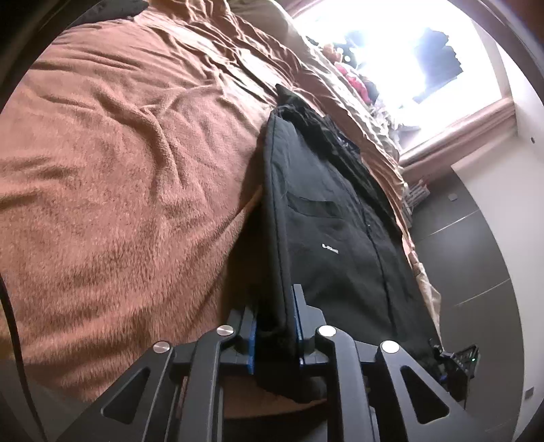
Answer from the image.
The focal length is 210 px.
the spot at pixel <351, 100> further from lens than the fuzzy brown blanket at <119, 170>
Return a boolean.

True

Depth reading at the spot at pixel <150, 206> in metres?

0.098 m.

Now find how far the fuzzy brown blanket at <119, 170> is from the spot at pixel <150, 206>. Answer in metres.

0.031 m.

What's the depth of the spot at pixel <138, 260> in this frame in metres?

0.083 m.

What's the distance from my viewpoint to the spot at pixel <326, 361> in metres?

0.062 m.

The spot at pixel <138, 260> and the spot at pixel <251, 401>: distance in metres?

0.099 m.

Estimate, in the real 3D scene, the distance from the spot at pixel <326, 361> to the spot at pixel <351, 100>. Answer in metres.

1.247 m.

